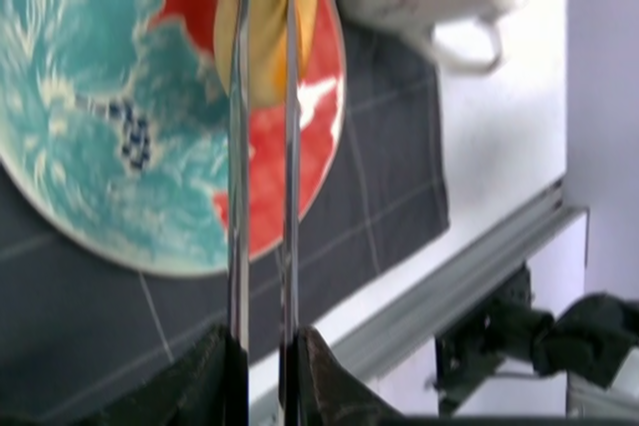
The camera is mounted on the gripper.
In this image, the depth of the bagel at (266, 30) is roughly 20 cm.
